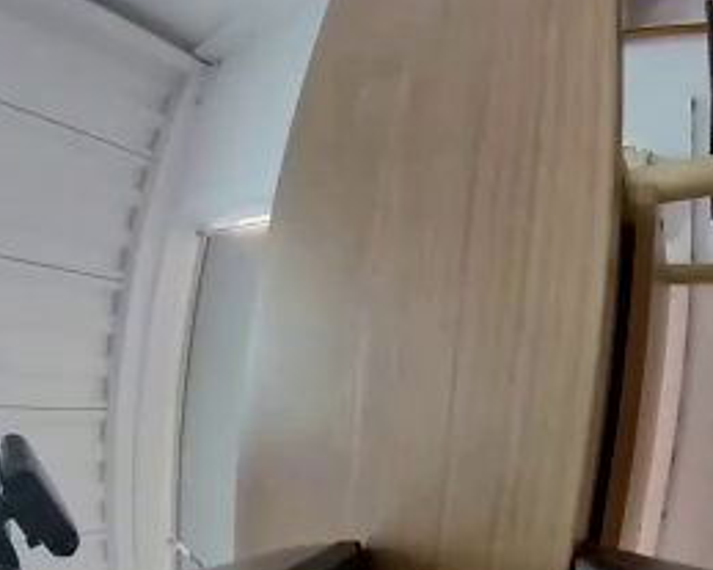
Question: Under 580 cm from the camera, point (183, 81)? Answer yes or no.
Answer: yes

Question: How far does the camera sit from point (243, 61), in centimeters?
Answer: 222.0 cm

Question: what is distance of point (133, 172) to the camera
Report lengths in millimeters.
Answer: 2466 mm

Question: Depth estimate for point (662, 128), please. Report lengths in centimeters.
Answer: 70.1 cm

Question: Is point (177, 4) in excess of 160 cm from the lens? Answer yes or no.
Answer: yes

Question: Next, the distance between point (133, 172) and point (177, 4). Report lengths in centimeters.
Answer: 96.8 cm

